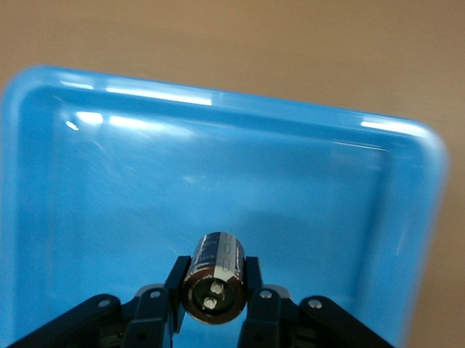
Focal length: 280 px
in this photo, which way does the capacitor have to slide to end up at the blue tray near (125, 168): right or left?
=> left
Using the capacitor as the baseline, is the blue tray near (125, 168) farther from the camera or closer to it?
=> farther
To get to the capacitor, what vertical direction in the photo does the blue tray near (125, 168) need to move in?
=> down
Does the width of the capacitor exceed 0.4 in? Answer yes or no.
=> yes
